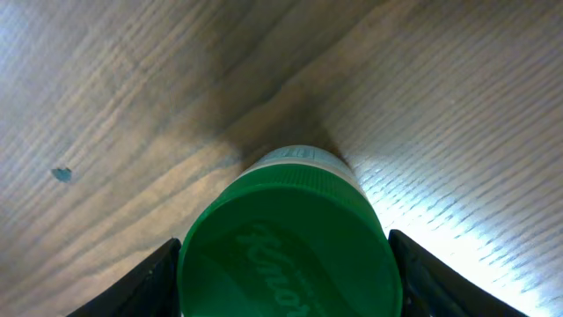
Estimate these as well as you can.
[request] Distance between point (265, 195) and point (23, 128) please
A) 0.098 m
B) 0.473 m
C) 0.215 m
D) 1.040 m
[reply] C
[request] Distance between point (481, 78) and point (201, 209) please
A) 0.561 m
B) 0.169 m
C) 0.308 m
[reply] B
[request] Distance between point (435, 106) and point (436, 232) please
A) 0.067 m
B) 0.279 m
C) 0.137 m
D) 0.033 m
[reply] A
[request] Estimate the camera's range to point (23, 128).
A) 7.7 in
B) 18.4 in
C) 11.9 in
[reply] A
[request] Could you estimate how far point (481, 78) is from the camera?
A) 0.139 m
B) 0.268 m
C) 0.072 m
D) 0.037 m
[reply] A
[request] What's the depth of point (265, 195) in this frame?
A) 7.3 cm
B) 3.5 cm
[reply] A
